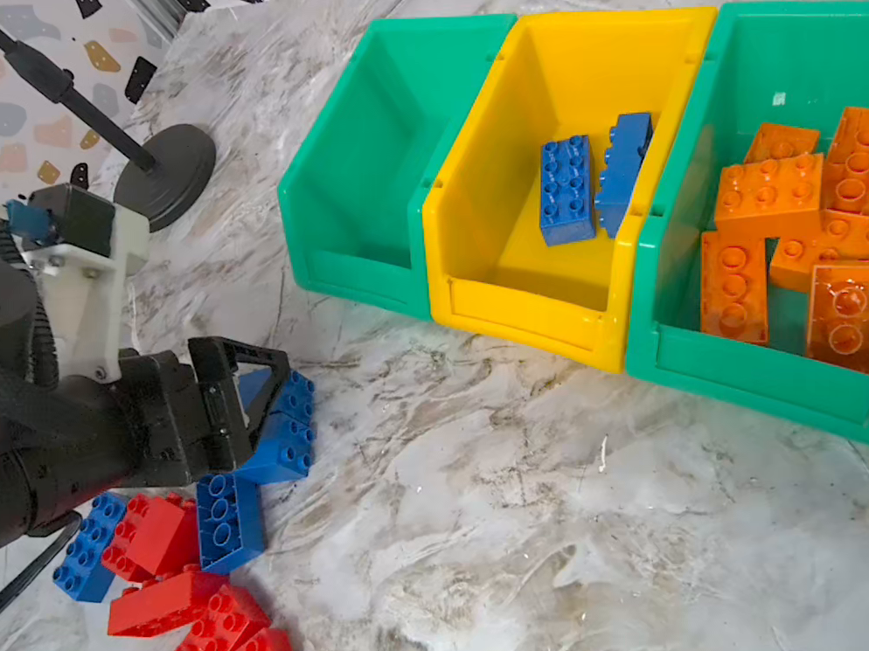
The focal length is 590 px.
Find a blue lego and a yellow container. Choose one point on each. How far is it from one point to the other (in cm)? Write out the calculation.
Blue lego: pixel (566, 157), depth ≈ 38.0 cm
Yellow container: pixel (583, 70), depth ≈ 36.8 cm
Gap in the image plane ≈ 4.9 cm
Depth gap = 38.0 - 36.8 = 1.2 cm
Total distance = √(gap in the image plane² + depth gap²) = √(4.9² + 1.2²) = 5.0 cm
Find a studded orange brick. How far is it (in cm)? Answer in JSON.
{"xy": [735, 285], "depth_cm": 31.0}
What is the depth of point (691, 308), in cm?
32.7
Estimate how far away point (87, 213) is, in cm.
29.2
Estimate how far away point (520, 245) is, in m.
0.39
